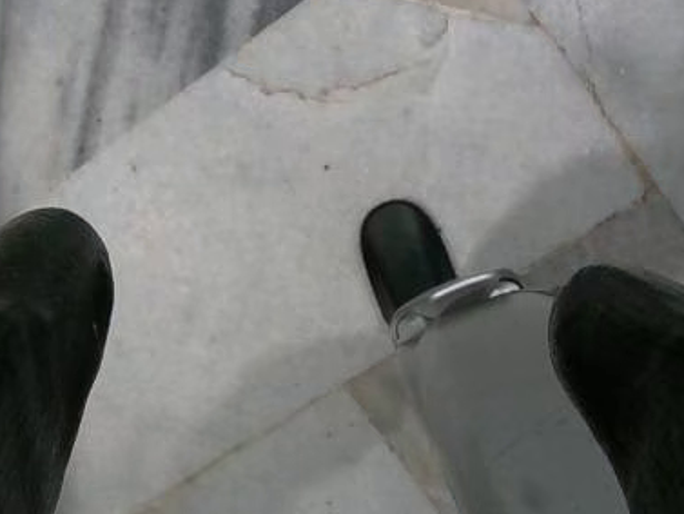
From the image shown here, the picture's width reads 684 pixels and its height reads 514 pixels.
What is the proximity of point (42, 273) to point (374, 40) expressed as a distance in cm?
55.9

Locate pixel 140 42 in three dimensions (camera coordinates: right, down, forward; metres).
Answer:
(-0.170, -0.181, 0.612)

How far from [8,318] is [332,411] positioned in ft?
1.979

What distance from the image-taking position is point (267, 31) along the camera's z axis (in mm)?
609

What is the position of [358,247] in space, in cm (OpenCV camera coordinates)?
(1.3, -0.8, 63.5)

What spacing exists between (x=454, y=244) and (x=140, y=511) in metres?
0.377

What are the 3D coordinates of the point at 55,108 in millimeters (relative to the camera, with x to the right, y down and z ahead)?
(-248, -129, 623)

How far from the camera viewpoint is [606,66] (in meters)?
0.606

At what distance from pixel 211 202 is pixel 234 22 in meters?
0.152

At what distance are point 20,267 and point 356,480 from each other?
62.2cm

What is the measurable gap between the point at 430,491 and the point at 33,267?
2.071 feet

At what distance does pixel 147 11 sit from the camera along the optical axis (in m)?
0.608

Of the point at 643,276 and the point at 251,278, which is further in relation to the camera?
the point at 251,278

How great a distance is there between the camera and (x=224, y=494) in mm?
676

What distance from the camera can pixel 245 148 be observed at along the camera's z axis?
2.048 ft

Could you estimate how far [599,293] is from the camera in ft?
0.316

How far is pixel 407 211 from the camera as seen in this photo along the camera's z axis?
0.619 metres

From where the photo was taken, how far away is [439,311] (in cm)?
37.5

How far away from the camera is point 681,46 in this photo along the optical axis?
602 millimetres

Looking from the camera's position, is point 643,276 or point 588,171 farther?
point 588,171

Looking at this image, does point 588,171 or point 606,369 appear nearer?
point 606,369
